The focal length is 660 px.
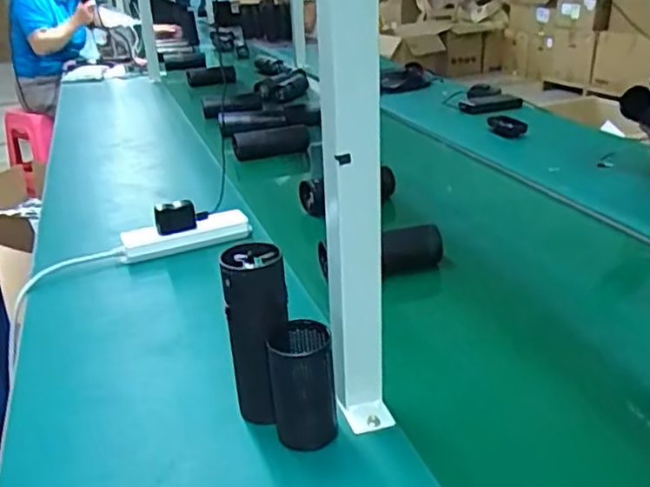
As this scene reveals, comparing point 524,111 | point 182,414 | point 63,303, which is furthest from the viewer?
point 524,111

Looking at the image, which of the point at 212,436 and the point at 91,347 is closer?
the point at 212,436

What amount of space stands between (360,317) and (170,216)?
1.497 ft

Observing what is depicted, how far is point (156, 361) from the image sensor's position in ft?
2.340

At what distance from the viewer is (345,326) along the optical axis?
23.05 inches

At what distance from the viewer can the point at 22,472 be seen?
572mm

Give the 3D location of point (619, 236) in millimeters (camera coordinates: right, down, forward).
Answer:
(516, -11, 1156)

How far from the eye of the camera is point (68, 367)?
0.720m

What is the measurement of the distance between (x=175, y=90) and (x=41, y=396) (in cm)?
178.5

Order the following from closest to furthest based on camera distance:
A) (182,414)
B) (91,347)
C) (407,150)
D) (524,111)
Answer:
1. (182,414)
2. (91,347)
3. (407,150)
4. (524,111)

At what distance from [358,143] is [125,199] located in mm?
785

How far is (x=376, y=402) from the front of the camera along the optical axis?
61.9 cm

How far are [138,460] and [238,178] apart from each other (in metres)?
0.905

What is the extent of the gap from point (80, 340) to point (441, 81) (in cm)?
149.2

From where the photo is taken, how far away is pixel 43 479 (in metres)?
0.564

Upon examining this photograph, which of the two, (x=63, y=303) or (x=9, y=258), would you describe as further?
(x=9, y=258)

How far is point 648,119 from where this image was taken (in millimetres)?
1016

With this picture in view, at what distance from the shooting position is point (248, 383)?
596 millimetres

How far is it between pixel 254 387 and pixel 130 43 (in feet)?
7.212

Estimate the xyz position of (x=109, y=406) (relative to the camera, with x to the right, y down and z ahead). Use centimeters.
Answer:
(-21.1, 16.0, 64.6)

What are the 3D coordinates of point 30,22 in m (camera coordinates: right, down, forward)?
(-1.141, -0.858, 2.555)

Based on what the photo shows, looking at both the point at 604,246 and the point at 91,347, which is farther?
the point at 604,246

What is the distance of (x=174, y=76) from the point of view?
7.816 ft
